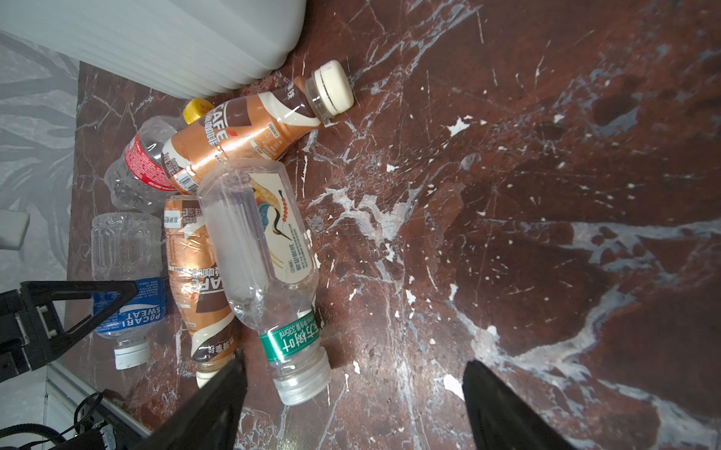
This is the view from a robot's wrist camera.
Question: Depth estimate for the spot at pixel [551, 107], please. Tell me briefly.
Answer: That's 14 centimetres.

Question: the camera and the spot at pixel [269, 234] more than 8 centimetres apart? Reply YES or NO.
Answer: YES

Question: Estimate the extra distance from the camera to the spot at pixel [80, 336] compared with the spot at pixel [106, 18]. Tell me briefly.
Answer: About 7 centimetres.

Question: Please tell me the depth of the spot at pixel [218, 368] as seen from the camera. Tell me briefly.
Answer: I'd say 23 centimetres.

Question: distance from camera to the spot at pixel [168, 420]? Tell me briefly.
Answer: It's roughly 7 centimetres from the lens.

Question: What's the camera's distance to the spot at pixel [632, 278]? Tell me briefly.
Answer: Looks like 12 centimetres.

